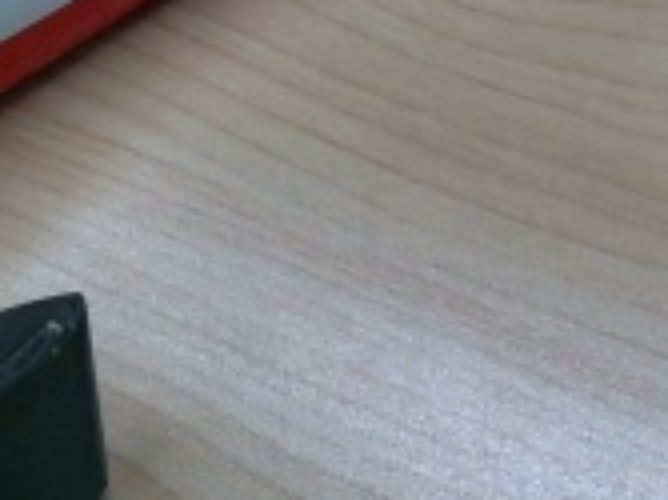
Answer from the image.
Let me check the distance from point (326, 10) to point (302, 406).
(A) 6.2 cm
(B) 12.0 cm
A
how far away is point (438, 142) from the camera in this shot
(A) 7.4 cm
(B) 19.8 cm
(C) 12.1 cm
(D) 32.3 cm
C
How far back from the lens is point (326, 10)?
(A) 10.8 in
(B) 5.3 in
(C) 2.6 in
B
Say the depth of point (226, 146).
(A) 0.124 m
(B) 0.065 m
A
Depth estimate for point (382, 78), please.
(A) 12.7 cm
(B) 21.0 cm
A
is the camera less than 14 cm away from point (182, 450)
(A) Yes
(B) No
A
